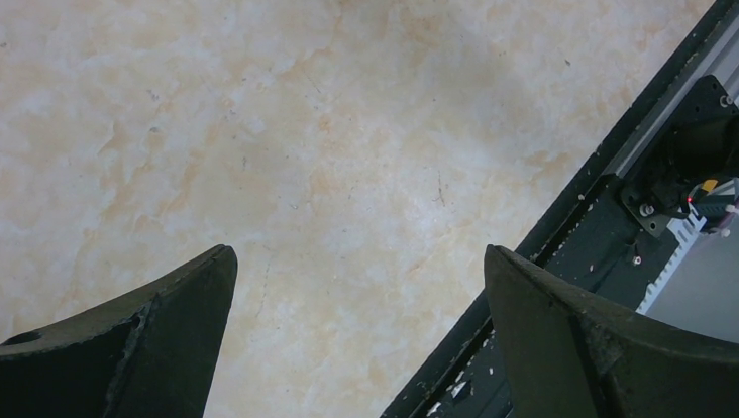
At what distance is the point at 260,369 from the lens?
342mm

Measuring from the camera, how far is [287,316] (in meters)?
0.349

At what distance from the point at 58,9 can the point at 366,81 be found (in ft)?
0.766

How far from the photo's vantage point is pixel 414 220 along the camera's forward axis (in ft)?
1.267

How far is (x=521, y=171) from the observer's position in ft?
1.389

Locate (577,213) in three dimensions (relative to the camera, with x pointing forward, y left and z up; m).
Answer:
(0.447, -0.211, -0.005)

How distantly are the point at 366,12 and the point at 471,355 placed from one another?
12.62 inches

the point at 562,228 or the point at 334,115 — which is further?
the point at 562,228

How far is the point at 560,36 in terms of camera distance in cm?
44.1

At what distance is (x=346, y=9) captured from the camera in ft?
1.208

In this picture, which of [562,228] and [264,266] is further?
[562,228]

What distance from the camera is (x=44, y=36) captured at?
296 mm

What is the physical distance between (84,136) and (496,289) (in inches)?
11.97

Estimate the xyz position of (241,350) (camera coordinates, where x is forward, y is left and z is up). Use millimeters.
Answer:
(337, 100, -110)

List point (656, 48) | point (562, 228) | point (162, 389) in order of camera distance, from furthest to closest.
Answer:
1. point (656, 48)
2. point (562, 228)
3. point (162, 389)

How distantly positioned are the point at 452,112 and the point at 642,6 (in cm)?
27.3

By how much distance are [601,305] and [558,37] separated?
1.380 feet

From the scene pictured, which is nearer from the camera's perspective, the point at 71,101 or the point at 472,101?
the point at 71,101

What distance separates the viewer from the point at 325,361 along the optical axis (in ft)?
1.177

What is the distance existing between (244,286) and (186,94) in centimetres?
15.4

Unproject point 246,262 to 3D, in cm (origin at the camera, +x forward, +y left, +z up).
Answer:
(33.9, 9.6, -4.1)

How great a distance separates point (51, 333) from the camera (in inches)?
3.02

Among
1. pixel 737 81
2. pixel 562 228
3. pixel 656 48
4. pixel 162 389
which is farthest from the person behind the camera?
pixel 737 81
